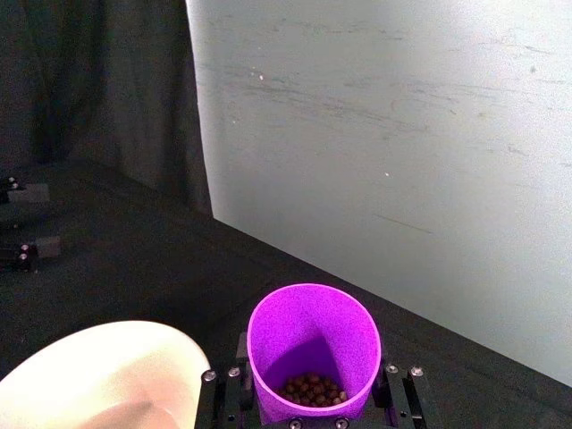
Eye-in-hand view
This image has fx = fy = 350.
### Which is closer to where the photo was taken from, point (208, 52) or point (361, 90)?
Point (361, 90) is in front.

### Which is closer to where the photo was taken from, point (538, 325) or point (142, 315)?
Point (142, 315) is in front.

### Which is closer to where the photo was taken from, point (300, 145) or point (115, 206)?
Point (115, 206) is in front.

### How far is point (361, 90) located from point (300, 145)?
Just about 183 millimetres.

### Could you estimate how far point (145, 15) is from the camera?
749 millimetres or so.

### So how far is point (208, 52) from point (115, 206)?
Just about 475 millimetres.

